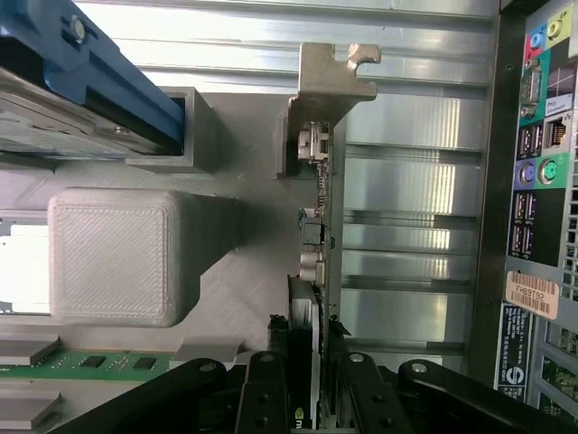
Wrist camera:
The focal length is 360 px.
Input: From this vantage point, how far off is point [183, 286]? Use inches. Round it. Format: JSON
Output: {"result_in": 3}
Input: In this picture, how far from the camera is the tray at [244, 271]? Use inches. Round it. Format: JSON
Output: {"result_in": 8}
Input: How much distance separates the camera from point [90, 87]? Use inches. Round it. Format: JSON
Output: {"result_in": 4}
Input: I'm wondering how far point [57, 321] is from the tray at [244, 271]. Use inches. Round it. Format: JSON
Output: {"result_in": 6}
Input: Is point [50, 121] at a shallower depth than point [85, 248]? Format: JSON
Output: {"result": false}
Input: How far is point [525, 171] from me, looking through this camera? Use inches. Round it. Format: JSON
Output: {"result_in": 7}
